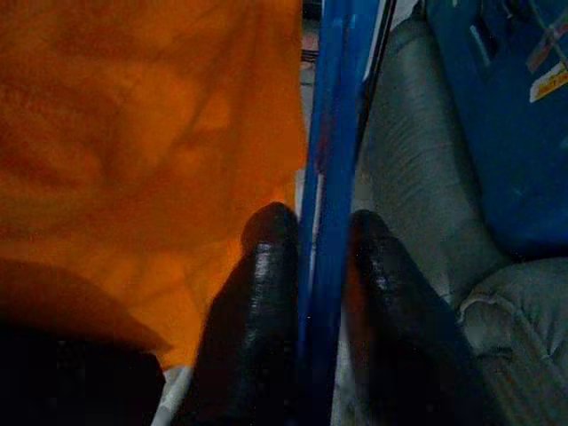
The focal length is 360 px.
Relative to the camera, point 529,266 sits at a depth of 337 mm.
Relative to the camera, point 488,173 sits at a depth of 417 mm.
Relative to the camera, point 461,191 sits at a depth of 455 mm.
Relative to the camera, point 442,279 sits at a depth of 428 mm.
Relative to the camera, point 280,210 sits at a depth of 89 mm.
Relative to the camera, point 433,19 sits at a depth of 628 mm.
